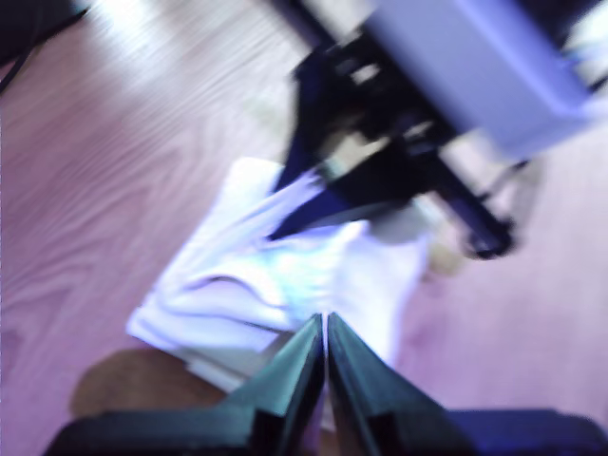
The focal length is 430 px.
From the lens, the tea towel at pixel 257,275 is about 21.5 centimetres away.
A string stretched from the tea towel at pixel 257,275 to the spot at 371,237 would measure 6.8 centimetres.
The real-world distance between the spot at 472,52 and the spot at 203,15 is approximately 32.4 centimetres.
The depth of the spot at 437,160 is 18.8 centimetres.
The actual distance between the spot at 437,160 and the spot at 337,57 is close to 6.2 centimetres.
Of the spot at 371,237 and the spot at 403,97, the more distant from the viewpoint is the spot at 371,237.
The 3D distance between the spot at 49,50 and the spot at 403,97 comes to 29.7 centimetres.
